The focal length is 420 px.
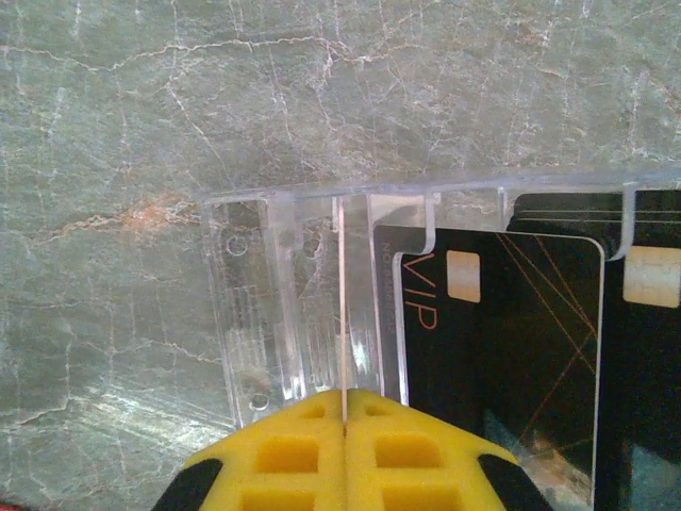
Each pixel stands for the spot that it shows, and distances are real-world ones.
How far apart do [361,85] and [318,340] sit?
0.096 metres

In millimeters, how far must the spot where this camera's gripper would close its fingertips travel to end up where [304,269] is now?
71

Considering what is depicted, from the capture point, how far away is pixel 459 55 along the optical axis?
15.2 cm

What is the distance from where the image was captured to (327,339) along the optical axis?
0.162 metres

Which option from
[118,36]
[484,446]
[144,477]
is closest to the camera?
[484,446]

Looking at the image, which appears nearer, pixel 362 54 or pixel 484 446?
pixel 484 446

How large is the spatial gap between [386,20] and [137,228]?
0.371 feet

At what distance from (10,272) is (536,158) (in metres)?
0.196

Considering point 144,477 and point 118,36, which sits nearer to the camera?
point 118,36

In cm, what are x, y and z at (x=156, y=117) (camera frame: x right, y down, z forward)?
(-6.3, -4.5, 13.8)

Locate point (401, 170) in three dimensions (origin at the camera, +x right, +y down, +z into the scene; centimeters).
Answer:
(2.1, -3.0, 15.6)

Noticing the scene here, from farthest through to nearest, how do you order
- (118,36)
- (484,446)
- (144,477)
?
(144,477)
(118,36)
(484,446)

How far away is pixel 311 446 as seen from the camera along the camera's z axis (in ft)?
0.233

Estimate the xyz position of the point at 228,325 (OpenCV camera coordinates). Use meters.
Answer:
(-0.043, 0.027, 0.155)

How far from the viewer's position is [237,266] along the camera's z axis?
151mm

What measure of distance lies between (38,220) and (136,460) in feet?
0.313

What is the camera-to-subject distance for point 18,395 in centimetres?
14.6

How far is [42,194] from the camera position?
0.446ft

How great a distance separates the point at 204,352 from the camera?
0.510ft

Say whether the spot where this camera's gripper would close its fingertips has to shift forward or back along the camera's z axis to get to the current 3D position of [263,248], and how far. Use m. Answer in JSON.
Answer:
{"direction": "forward", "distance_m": 0.058}

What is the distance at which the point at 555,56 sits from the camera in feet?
0.521

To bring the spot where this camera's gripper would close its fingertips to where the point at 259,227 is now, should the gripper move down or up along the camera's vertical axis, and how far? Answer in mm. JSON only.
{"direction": "up", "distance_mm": 44}

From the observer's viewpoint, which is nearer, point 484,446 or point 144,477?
point 484,446

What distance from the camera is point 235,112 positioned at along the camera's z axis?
142 millimetres

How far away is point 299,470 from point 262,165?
0.103 metres

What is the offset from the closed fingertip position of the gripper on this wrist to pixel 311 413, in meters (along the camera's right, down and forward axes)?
(-0.007, -0.004, -0.014)

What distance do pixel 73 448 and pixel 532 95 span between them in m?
0.219
